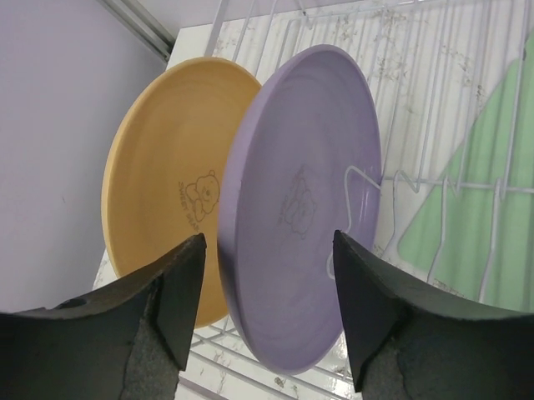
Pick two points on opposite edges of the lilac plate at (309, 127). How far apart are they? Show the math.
Physical size: about 16.7 cm
Opposite edges: (256, 356), (334, 47)
Size in the image = sqrt((334 - 256)^2 + (356 - 47)^2) = 319 px
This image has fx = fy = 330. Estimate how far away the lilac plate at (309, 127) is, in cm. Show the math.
Depth = focal length * physical size / size in the image = 330 * 16.7 / 319 = 17.3 cm
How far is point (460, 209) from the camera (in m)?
0.274
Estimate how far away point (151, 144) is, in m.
0.199
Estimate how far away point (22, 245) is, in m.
0.407
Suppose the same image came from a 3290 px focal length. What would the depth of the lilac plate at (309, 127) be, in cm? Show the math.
Depth = focal length * physical size / size in the image = 3290 * 16.7 / 319 = 172.2 cm
